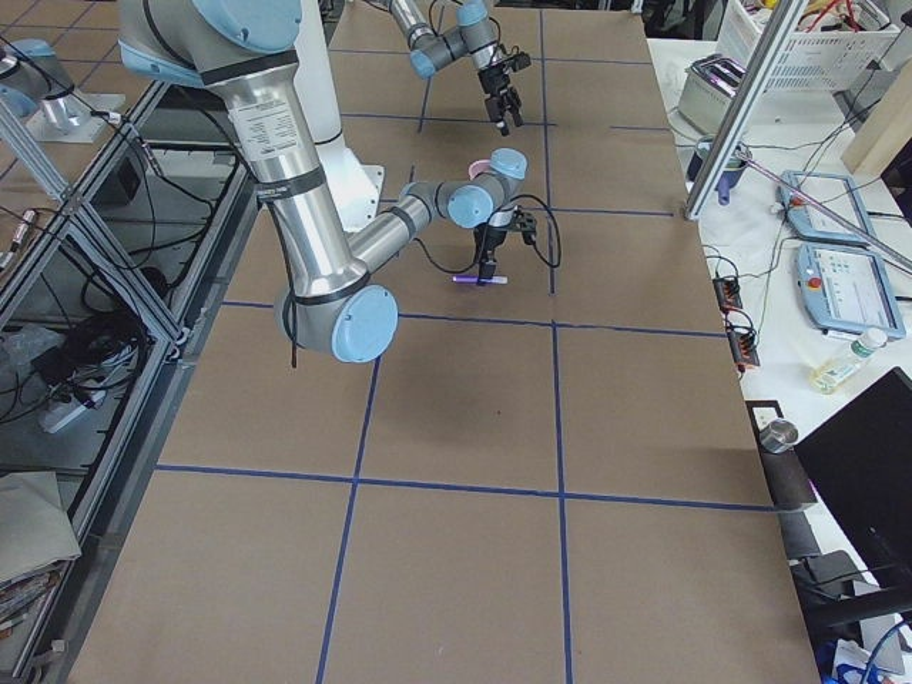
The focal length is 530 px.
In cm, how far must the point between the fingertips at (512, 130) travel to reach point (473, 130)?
29.4
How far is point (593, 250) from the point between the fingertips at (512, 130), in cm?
39.5
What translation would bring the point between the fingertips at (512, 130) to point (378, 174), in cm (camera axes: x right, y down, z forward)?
-37.9, 8.9, 10.4
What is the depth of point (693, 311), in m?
1.26
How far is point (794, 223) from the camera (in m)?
1.55
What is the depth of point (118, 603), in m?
0.90
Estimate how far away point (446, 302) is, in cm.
127.5
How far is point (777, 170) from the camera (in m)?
1.73
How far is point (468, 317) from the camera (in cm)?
125.5
